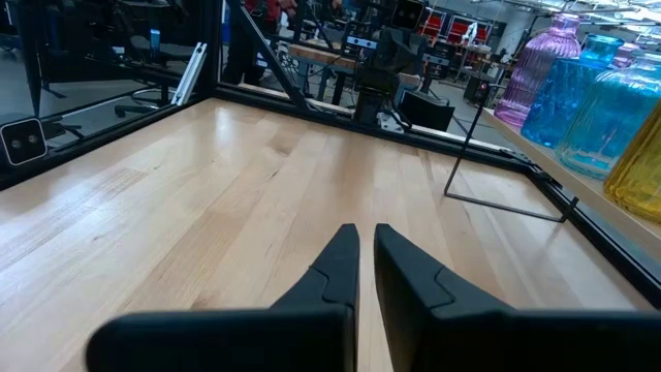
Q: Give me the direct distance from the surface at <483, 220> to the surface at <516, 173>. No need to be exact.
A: 30 cm
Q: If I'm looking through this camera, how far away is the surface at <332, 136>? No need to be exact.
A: 67 cm
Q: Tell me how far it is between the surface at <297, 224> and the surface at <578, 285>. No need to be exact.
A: 34 cm
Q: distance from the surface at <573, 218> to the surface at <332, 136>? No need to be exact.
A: 44 cm
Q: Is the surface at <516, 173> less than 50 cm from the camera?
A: nope
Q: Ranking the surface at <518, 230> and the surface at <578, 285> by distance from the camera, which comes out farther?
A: the surface at <518, 230>
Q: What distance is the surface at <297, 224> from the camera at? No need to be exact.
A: 38 cm
